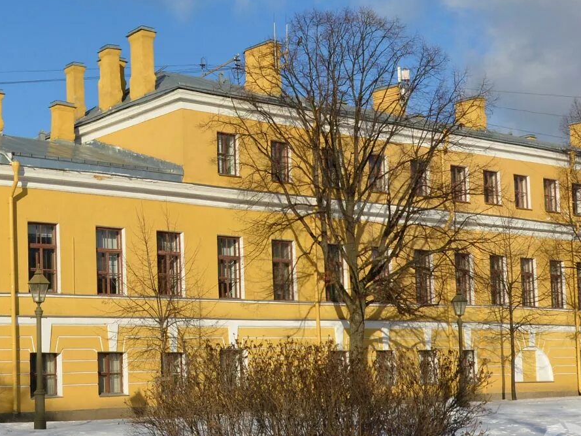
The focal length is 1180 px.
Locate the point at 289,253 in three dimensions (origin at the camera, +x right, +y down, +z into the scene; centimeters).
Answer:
(-6, 111, 3653)

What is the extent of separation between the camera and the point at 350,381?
12933 millimetres

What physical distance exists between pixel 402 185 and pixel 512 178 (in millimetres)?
6997

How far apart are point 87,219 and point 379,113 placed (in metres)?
10.7

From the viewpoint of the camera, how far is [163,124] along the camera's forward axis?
3498cm

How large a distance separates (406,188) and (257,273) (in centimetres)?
629

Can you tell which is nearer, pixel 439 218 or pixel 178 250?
pixel 178 250

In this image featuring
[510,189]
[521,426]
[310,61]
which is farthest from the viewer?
[510,189]

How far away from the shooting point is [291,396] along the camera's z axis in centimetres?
1295

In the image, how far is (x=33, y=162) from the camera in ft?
98.7

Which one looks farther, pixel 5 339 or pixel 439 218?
pixel 439 218

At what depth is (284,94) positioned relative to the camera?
36.3m

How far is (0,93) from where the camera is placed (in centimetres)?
3602

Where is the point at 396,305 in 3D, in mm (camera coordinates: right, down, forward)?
(3348, 2799, 38074)

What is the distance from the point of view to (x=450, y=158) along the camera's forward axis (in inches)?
1628

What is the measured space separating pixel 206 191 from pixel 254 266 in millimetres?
2852

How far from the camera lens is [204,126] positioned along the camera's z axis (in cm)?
3474

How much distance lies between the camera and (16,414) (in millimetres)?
28876

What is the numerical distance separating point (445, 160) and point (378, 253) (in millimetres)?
5930

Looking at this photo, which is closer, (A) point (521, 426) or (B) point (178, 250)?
(A) point (521, 426)

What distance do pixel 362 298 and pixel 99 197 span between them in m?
9.22

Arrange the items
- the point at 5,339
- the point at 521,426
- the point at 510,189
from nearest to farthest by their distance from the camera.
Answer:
the point at 521,426 < the point at 5,339 < the point at 510,189

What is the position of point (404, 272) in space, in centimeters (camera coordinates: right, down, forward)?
(357, 175, 3787)
